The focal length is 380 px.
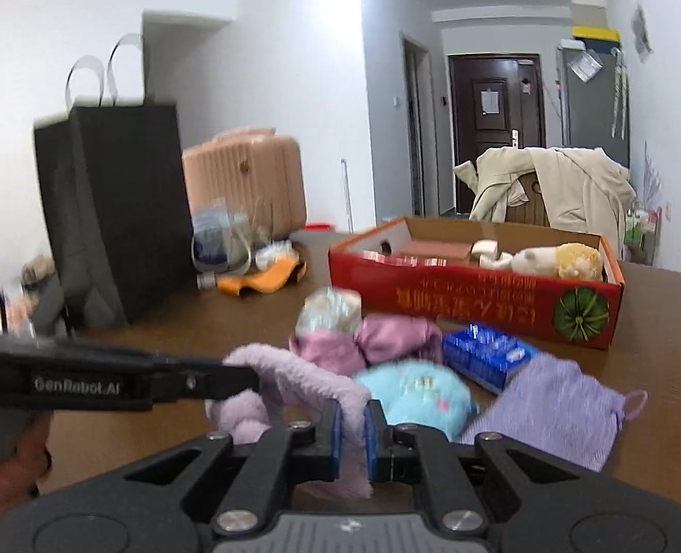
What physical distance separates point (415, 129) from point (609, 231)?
10.476 ft

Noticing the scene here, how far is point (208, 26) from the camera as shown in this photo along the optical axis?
311.2cm

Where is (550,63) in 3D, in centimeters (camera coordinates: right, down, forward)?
(244.1, -264.0, 354.8)

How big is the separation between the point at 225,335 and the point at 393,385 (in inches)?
9.67

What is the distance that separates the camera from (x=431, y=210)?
4.308m

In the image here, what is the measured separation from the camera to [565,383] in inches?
9.24

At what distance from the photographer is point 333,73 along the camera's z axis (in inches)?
109.76

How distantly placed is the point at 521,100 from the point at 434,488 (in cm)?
498.0

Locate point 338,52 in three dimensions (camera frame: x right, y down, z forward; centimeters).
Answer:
(-2.6, -181.0, 269.4)

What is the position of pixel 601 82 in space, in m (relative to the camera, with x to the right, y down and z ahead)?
(1.930, -1.542, 2.115)

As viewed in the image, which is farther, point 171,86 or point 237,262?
point 171,86

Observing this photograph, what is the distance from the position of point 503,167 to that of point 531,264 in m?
0.772

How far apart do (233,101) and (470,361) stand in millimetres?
3747

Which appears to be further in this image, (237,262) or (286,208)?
(286,208)

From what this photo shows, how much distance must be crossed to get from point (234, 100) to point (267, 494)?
12.749 ft

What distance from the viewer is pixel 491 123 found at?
4254 mm

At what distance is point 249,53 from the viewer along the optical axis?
3.099 meters

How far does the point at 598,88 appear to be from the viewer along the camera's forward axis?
2.153 meters

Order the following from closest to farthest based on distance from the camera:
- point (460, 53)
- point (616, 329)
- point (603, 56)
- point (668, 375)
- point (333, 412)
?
point (333, 412) < point (668, 375) < point (616, 329) < point (603, 56) < point (460, 53)

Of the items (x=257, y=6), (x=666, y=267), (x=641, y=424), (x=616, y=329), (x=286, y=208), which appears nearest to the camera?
(x=641, y=424)

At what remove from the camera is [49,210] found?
435 mm

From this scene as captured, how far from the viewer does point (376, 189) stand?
3026 mm

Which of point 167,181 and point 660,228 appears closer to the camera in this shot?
point 167,181
